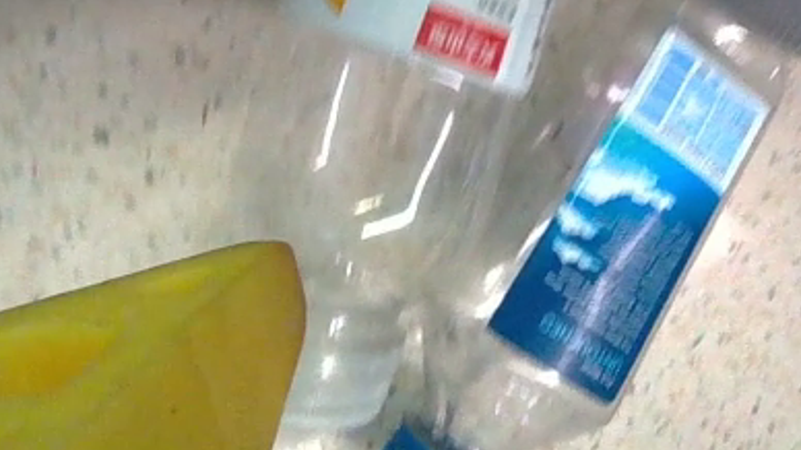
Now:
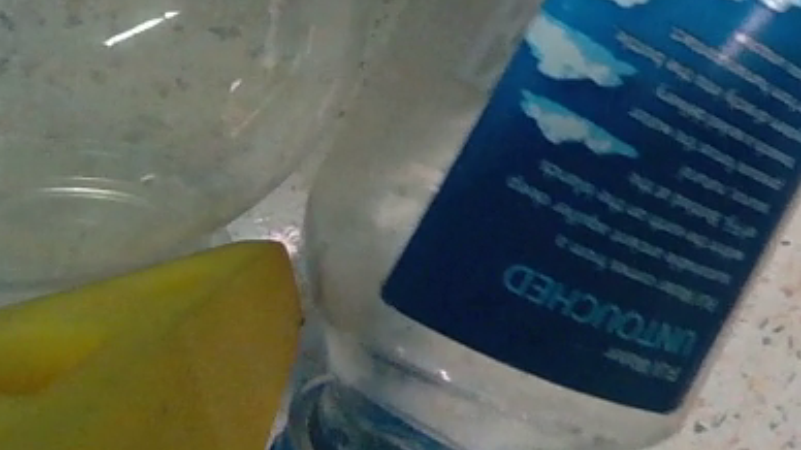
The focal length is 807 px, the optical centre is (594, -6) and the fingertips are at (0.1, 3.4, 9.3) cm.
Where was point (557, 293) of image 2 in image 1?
[562, 331]
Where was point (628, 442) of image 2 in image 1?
[588, 419]
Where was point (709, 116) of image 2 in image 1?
[630, 254]
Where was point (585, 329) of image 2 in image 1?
[572, 352]
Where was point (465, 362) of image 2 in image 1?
[518, 362]
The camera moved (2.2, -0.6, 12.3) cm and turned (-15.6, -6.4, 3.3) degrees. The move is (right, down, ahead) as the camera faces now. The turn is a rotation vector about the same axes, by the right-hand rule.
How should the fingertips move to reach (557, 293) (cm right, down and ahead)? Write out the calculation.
Same point in image 1: (562, 331)
Lens distortion: small
With the camera's turn undone = (562, 331) rotated by (15.6, 6.4, -3.3) degrees = (664, 93)
Shift in y = 93 - 293 = -200 px
Pixels from centre = 93 - (-6) = 99 px
Depth = (focal length · move down - pixels from centre · move ahead) / shift = (807 · (-0.6) - 99 · 12.3) / (-200) = (-484.2 - 1217.7) / (-200) = -1701.9 / (-200) = 8.5 cm
Right of the camera = (x - centre x) · depth / focal length = (557 - 594) · 8.5 / 807 = -0.4 cm
Down from the camera = (y - centre y) · depth / focal length = (293 - (-6)) · 8.5 / 807 = 3.1 cm
From the fingertips = (right, down, depth) - fingertips = (-0.4, 3.1, 8.5) - (0.1, 3.4, 9.3) = (-0.5, -0.3, -0.8) cm
Would closing now pinch that exact spot? yes
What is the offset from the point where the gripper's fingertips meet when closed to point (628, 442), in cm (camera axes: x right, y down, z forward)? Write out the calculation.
Same point in image 1: (588, 419)
Lens distortion: small
With the camera's turn undone = (588, 419) rotated by (15.6, 6.4, -3.3) degrees = (692, 167)
Shift in y = 167 - 442 = -275 px
Pixels from centre = 167 - (-6) = 173 px
Depth = (focal length · move down - pixels from centre · move ahead) / shift = (807 · (-0.6) - 173 · 12.3) / (-275) = (-484.2 - 2127.9) / (-275) = -2612.1 / (-275) = 9.5 cm
Right of the camera = (x - centre x) · depth / focal length = (628 - 594) · 9.5 / 807 = 0.4 cm
Down from the camera = (y - centre y) · depth / focal length = (442 - (-6)) · 9.5 / 807 = 5.3 cm
From the fingertips = (right, down, depth) - fingertips = (0.4, 5.3, 9.5) - (0.1, 3.4, 9.3) = (0.3, 1.9, 0.2) cm
Would closing now pinch that exact spot? maybe
